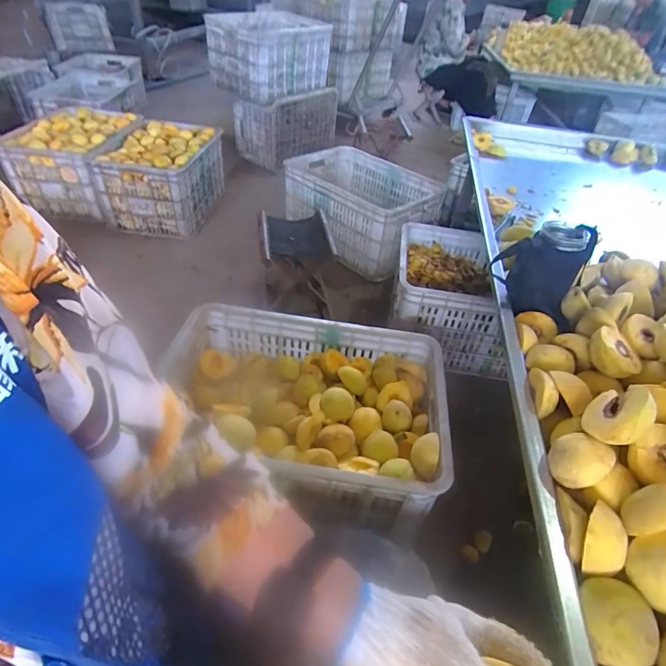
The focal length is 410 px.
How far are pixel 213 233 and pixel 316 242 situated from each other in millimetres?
651

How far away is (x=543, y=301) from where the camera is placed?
66.7cm

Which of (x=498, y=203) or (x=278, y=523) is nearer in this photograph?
(x=278, y=523)

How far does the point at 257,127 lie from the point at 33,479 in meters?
2.02

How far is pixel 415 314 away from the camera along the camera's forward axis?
1.07 meters

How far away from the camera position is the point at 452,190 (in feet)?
5.88

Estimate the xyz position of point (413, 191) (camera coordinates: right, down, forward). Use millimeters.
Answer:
(313, -547, 1566)

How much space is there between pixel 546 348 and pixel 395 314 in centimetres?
57.5

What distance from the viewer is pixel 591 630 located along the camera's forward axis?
0.34 m

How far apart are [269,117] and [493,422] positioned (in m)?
1.61

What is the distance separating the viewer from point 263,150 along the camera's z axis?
1965 mm

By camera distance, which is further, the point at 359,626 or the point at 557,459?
the point at 557,459

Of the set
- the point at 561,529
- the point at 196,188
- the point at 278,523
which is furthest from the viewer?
the point at 196,188

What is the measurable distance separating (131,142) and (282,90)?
661 mm

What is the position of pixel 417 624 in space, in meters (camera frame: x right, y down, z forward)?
(0.050, 0.174, 0.242)

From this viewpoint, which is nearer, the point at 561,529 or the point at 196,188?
the point at 561,529

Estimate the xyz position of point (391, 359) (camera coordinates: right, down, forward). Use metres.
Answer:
(0.127, 0.059, 0.881)

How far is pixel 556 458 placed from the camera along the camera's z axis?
42.8 cm

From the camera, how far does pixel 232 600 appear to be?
0.27 meters

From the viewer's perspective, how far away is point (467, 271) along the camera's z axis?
1254mm

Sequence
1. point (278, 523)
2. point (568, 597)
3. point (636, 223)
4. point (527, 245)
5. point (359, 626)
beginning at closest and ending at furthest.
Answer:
1. point (359, 626)
2. point (278, 523)
3. point (568, 597)
4. point (527, 245)
5. point (636, 223)

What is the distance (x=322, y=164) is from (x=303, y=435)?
1234mm

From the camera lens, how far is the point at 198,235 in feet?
5.25
